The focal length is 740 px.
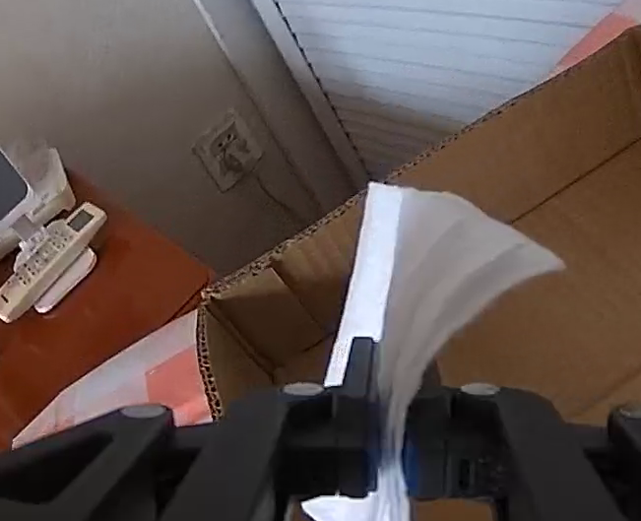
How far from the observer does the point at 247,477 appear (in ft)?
0.268

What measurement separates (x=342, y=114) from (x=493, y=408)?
937 mm

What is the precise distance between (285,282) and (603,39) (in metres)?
0.286

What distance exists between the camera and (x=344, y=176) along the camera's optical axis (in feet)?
3.664

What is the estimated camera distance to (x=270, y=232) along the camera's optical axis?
1113mm

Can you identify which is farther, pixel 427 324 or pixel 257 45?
pixel 257 45

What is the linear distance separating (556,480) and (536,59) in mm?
622

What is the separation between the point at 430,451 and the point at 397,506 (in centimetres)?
1.5

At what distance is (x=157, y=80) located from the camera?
3.026 feet

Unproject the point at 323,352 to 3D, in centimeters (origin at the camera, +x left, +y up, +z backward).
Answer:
(-0.1, -4.4, -35.3)

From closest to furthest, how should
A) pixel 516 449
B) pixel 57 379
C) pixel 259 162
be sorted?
pixel 516 449 < pixel 57 379 < pixel 259 162

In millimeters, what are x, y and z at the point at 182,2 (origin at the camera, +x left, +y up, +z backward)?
(184, 329, -900)

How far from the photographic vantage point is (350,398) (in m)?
0.113

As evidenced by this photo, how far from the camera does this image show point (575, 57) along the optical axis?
47.0cm

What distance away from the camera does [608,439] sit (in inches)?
3.65

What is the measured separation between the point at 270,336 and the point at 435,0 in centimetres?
45.8

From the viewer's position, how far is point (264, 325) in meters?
0.341

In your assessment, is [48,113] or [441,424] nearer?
[441,424]

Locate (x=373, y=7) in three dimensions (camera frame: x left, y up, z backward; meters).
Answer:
(-0.055, 0.275, -0.766)

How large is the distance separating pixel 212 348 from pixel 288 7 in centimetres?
68.7

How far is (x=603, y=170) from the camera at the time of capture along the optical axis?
34.5cm

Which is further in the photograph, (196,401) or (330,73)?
(330,73)

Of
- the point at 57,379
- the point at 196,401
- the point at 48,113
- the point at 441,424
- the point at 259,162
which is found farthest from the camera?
the point at 259,162
